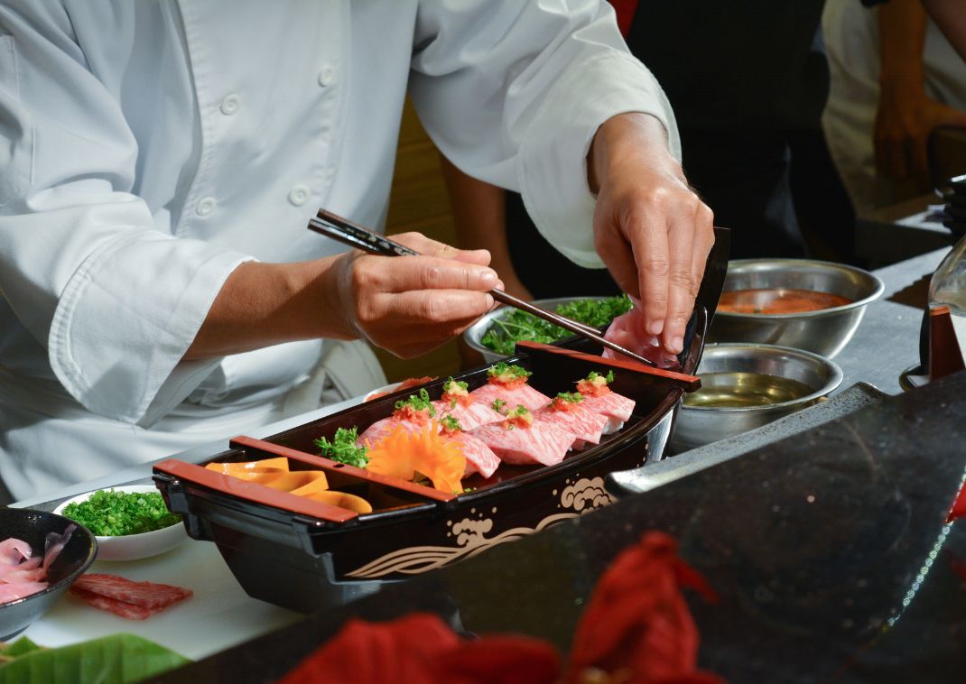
**What's the range from the camera to the white ceramic bowl located at x=134, y=540? I need it in meters.**
0.964 metres

**Which has the lower depth value, the black lacquer boat-shaped tray or the black chopsticks?**
the black lacquer boat-shaped tray

**what is distance of the raw meat slice located at x=133, y=590 to the camera
I need it in meters.**
0.943 metres

**The stainless steel bowl located at x=797, y=325 from the point at x=14, y=87, distance? I need it in meters.**
0.644 metres

**Between the raw meat slice located at x=133, y=590 and the white ceramic bowl located at x=134, y=540, what's the distance? I need it in meters.**
0.035 metres

**Compute the norm of the vector from the black chopsticks located at x=398, y=249 to the black lacquer boat-shaped tray located at x=420, y=514. I need it in meters.**
0.266 metres

**Which of the point at x=497, y=95 and the stainless steel bowl located at x=797, y=325 is the camera farther from?**
the point at x=497, y=95

